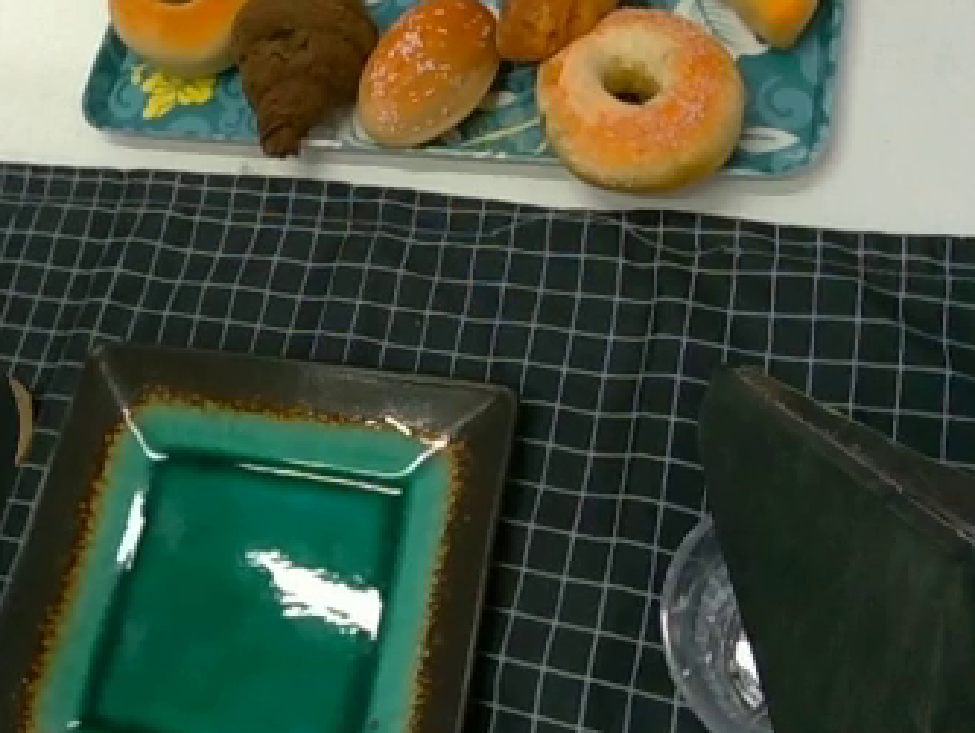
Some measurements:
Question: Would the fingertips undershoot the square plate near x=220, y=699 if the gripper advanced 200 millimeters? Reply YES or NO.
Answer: NO

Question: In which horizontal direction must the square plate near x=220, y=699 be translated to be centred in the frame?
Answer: right

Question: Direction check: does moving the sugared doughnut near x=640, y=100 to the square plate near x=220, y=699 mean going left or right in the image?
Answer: left

